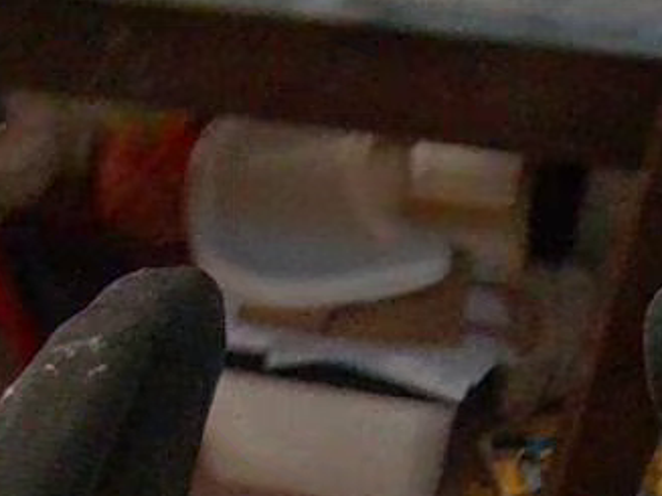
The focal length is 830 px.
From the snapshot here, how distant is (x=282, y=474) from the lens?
0.956 metres

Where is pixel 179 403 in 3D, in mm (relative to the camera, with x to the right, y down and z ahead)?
(-15, 16, 82)

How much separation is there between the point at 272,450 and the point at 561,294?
0.380 meters

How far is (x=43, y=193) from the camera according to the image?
1.092 meters

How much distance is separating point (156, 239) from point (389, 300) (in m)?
0.340

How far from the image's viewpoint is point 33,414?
0.068m

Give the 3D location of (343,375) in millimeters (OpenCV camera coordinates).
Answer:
(14, 132, 847)

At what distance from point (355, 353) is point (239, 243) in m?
0.181

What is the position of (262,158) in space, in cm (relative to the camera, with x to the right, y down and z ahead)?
(-8.6, -11.3, 105.9)

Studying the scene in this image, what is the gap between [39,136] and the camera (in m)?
1.072

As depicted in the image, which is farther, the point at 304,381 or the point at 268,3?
the point at 304,381

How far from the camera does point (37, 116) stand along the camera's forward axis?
107.7cm

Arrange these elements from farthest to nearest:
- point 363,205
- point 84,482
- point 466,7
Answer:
point 363,205
point 466,7
point 84,482

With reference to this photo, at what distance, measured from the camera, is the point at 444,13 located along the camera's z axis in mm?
404

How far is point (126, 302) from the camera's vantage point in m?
0.083

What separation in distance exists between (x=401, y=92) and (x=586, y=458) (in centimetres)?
30.0

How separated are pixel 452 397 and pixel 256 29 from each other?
1.625 feet

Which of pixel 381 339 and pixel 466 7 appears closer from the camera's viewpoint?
pixel 466 7

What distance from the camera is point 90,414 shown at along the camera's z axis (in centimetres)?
6.8

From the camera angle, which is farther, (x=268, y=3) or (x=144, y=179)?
(x=144, y=179)

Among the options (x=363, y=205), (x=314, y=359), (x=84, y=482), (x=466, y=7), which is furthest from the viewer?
(x=363, y=205)

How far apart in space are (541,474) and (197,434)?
87.9cm

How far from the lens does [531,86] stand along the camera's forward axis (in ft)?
1.396
